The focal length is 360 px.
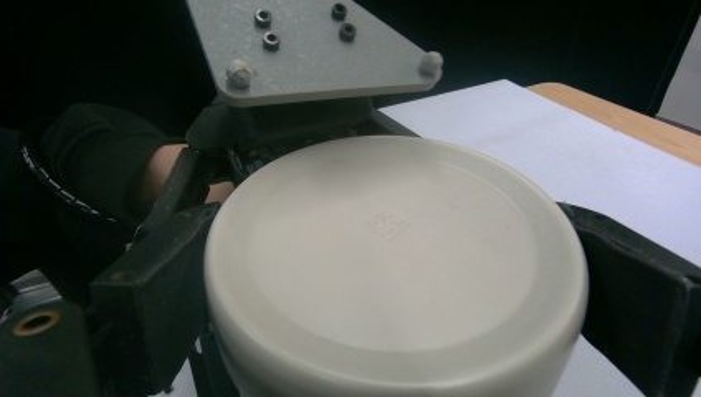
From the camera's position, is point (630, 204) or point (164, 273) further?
point (630, 204)

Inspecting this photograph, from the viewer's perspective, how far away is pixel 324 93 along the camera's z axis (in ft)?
0.306

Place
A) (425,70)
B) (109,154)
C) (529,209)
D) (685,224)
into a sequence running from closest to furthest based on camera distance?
1. (529,209)
2. (425,70)
3. (109,154)
4. (685,224)

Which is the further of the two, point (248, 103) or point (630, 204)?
point (630, 204)

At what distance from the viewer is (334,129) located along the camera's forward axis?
0.123 meters

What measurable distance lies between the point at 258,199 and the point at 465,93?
52.8 cm

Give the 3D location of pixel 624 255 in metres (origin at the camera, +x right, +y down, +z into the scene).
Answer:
(0.052, 0.011, 0.067)

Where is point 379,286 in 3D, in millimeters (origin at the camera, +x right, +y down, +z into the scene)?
(5, 16, 65)

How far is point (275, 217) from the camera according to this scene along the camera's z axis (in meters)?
0.079

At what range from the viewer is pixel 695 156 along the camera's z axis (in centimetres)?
39.1

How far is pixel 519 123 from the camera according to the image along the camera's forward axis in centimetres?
45.7

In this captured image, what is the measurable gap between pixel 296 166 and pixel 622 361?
0.081 meters

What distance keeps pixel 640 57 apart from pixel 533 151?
1280 mm

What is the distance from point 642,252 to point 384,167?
5.5 centimetres

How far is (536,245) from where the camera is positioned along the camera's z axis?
7.2 cm

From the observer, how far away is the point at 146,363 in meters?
0.061

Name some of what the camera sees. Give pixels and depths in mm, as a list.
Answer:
- cream lid (397, 255): 71 mm

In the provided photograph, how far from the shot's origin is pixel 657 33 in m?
1.232
